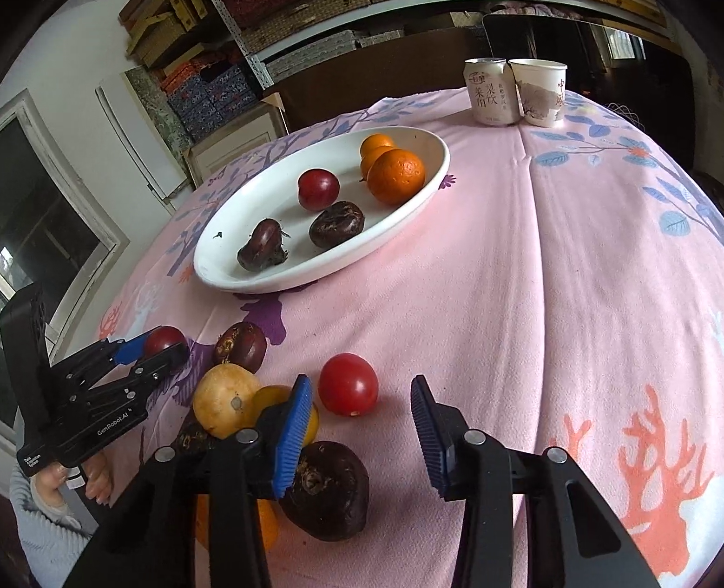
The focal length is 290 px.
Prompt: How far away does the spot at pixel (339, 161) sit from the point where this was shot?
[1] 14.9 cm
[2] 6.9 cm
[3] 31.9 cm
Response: [3]

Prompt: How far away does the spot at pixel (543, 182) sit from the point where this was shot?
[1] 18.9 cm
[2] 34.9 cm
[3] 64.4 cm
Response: [1]

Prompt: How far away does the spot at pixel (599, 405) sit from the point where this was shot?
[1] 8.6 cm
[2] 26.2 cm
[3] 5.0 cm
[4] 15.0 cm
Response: [1]

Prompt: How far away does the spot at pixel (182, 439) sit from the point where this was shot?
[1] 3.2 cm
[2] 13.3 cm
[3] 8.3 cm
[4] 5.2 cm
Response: [2]

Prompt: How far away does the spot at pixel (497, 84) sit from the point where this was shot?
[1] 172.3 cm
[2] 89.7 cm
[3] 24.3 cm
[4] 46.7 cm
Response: [3]

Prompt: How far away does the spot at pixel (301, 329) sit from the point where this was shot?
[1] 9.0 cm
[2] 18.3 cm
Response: [2]

